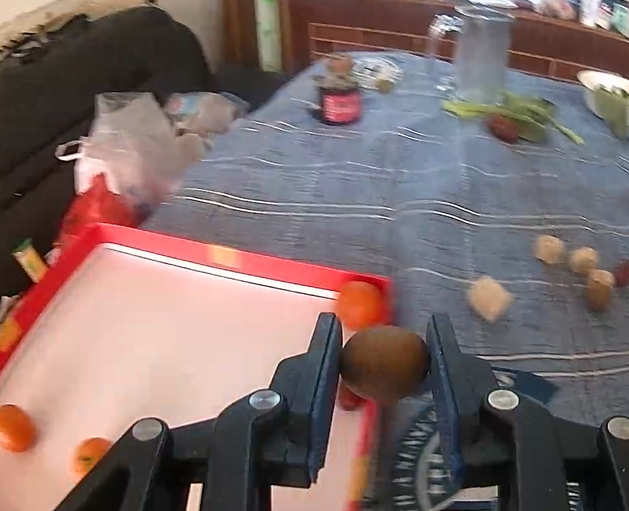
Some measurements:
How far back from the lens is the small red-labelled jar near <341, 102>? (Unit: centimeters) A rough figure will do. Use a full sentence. The small red-labelled jar near <341, 102> has a depth from the camera of 47 cm.
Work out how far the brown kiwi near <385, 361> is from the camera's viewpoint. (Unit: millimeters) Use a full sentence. In this image, the depth of the brown kiwi near <385, 361> is roughly 106 mm.
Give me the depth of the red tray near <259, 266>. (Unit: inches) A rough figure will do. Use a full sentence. In this image, the depth of the red tray near <259, 266> is roughly 11 in.
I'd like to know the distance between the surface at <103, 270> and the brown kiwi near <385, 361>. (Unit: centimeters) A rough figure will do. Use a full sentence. The distance of the surface at <103, 270> from the brown kiwi near <385, 361> is about 29 cm.
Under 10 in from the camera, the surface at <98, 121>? No.
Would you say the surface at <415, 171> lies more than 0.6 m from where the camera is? No.
